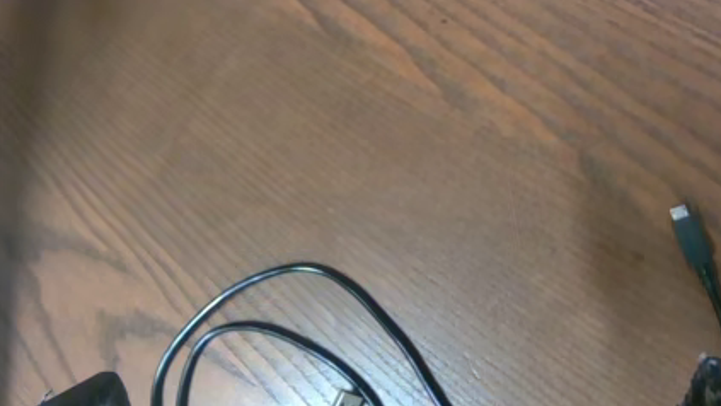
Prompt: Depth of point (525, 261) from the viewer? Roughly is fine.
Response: 26 cm

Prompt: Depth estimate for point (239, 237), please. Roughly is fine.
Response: 31 cm

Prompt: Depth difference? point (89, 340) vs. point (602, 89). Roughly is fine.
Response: 7 cm

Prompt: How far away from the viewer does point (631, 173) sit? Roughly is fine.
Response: 25 cm

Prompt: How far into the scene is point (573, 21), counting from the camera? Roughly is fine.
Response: 28 cm

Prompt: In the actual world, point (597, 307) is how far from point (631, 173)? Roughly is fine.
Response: 7 cm

